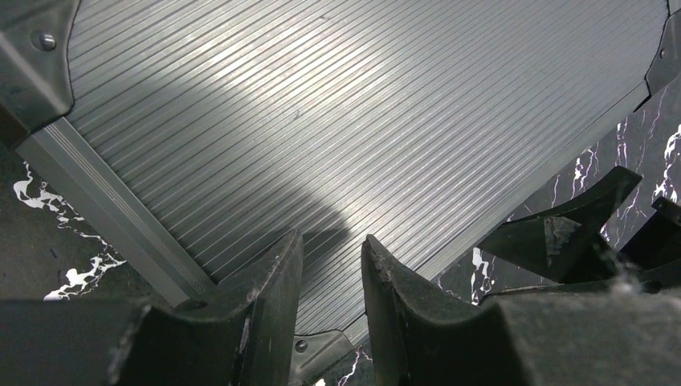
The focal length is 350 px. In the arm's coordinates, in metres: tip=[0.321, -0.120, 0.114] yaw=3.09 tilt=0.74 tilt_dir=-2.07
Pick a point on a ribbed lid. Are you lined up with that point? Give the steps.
Ribbed lid: at (321, 121)
Where the gripper would land, going straight down: (325, 235)
Gap right in the image ≈ -0.002 m
Gap up in the image ≈ 0.049 m
Image right, in the arm's axes = (cos(yaw), sin(yaw)) = (cos(3.09), sin(3.09)) = (-0.999, 0.052)
Image up, in the arm's axes = (-sin(yaw), cos(yaw)) = (-0.052, -0.999)
Move = gap right · image right + gap up · image up = -0.002 · (-0.999, 0.052) + 0.049 · (-0.052, -0.999) = (-0.001, -0.049) m
Goal = tip + move = (0.321, -0.120) + (-0.001, -0.049) = (0.320, -0.169) m
Length of the move = √((-0.001)² + (-0.049)²) = 0.049 m
Lined up (within 0.02 m)? 0.049 ≥ 0.02, so no
